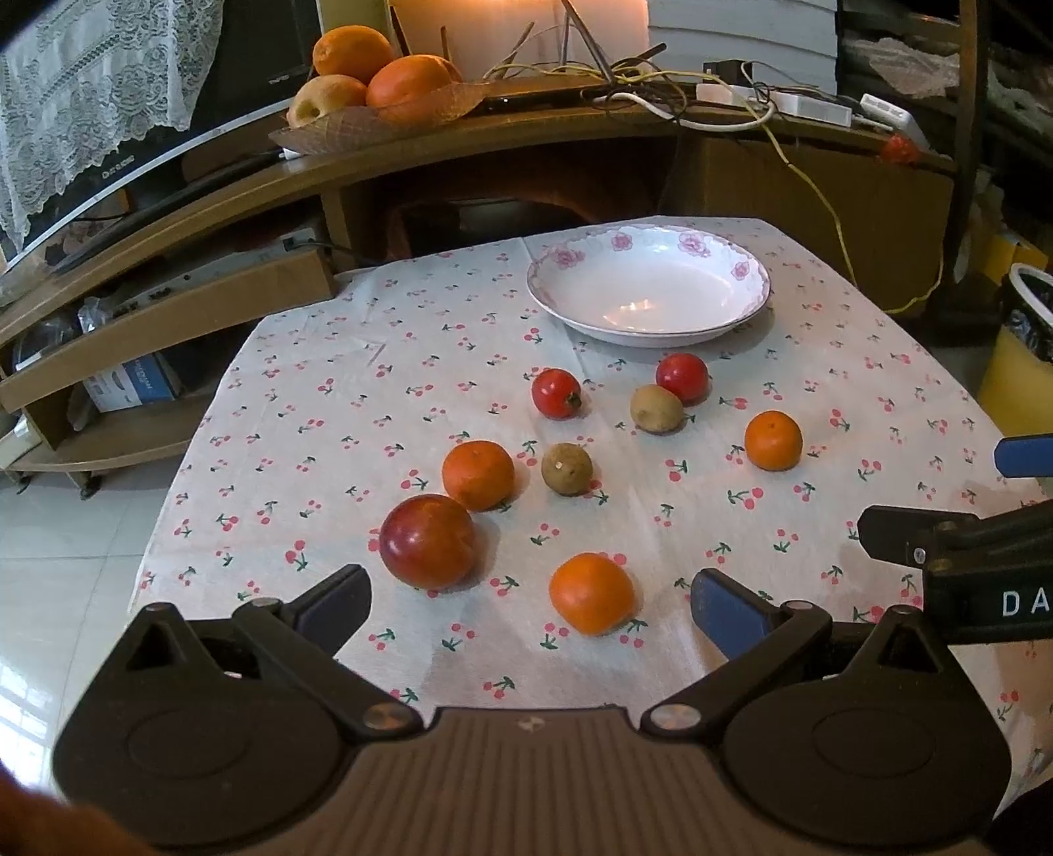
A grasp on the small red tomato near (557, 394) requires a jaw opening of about 1.1in.
